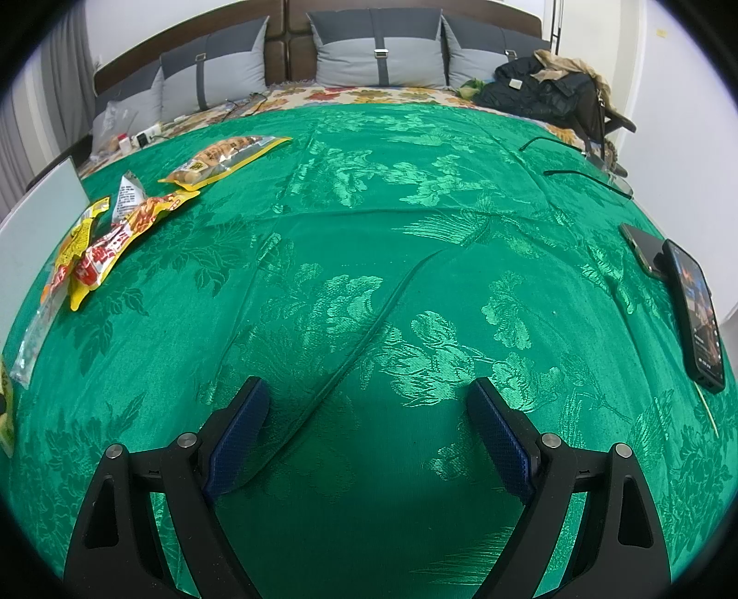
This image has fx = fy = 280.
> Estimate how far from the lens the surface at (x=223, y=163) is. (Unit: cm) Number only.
25.0
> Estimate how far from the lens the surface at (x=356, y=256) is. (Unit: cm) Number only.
16.9
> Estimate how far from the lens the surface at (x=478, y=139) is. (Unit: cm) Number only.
31.2
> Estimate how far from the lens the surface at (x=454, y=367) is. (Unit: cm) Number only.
12.5
